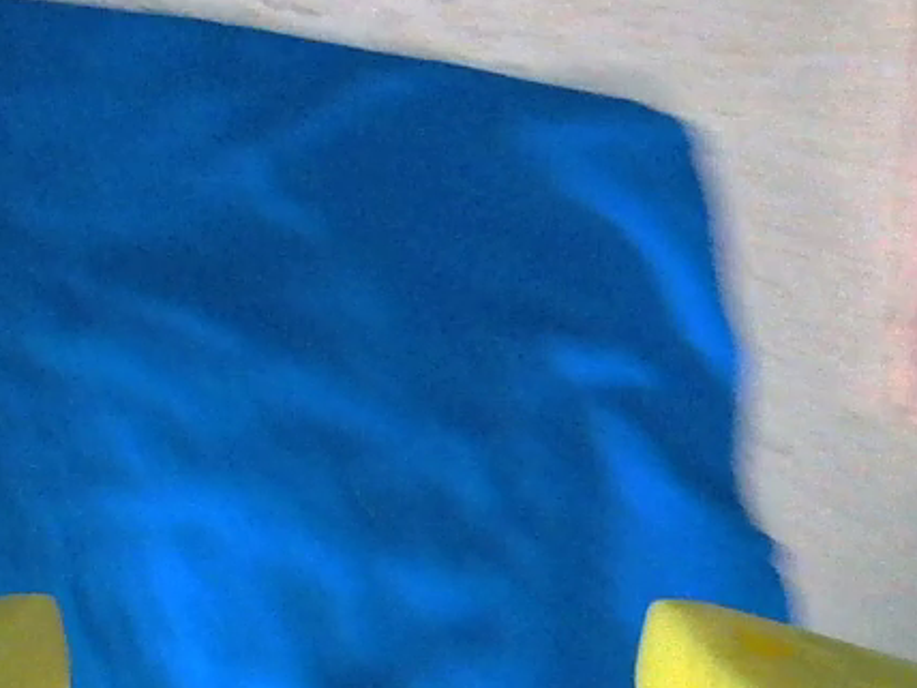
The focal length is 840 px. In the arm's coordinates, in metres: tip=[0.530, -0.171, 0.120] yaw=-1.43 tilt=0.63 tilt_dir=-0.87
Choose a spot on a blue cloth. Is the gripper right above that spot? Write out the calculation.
Blue cloth: at (303, 356)
Going straight down, the gripper lands at: (88, 415)
Error right in the image ≈ 0.056 m
Error up in the image ≈ 0.009 m
Image right, in the arm's axes = (cos(yaw), sin(yaw)) = (cos(-1.43), sin(-1.43)) = (0.140, -0.990)
Image up, in the arm's axes = (-sin(yaw), cos(yaw)) = (0.990, 0.140)
Move = error right × image right + error up × image up = 0.056 × (0.140, -0.990) + 0.009 × (0.990, 0.140) = (0.017, -0.054) m
Goal = tip + move = (0.530, -0.171) + (0.017, -0.054) = (0.547, -0.225) m
Distance to move = √(0.017² + (-0.054)²) = 0.057 m
Lined up (within 0.02 m)? 0.057 ≥ 0.02, so no
